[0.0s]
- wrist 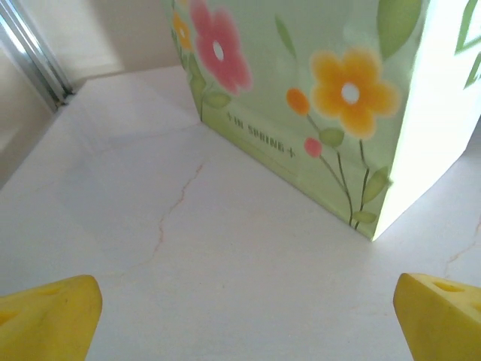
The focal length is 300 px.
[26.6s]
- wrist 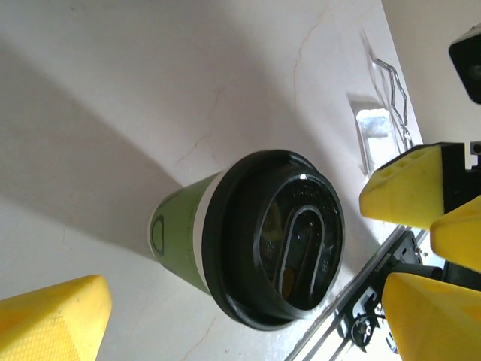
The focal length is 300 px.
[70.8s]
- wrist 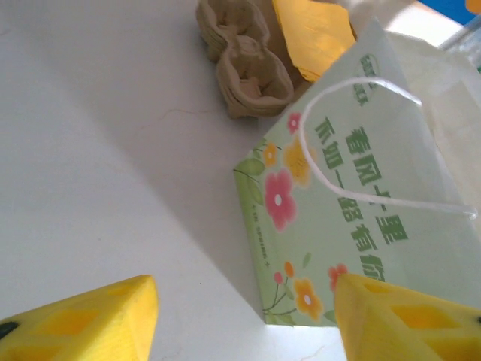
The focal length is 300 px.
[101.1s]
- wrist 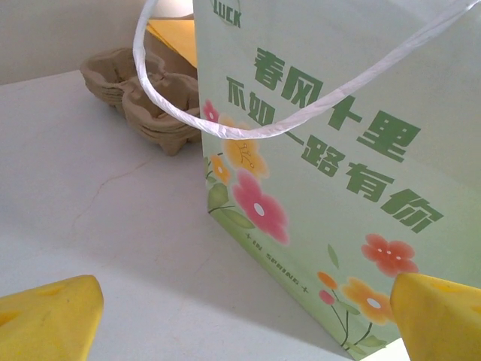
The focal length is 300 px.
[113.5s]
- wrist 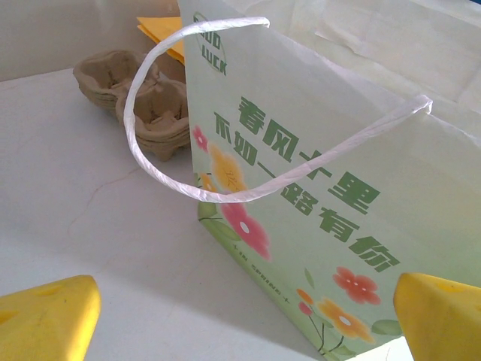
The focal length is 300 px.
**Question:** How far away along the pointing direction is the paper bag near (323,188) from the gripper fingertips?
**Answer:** The paper bag near (323,188) is 6.1 cm ahead.

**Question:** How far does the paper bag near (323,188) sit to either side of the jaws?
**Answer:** Should be 3.9 cm right.

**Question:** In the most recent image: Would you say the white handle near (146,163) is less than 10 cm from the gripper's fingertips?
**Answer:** yes

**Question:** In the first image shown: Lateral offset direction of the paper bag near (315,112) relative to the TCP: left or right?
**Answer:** Pretty sure it's right.

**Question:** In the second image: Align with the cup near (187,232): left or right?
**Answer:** Left.

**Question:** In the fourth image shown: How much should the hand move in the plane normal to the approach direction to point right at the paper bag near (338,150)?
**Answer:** 4.5 cm right and 2.3 cm up in the gripper's frame.

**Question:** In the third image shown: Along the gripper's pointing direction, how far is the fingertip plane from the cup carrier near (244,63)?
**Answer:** 40.1 cm along the approach axis.

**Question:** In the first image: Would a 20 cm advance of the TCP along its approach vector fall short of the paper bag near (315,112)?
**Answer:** no

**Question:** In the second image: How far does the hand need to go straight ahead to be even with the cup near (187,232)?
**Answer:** Close to 5.1 cm.

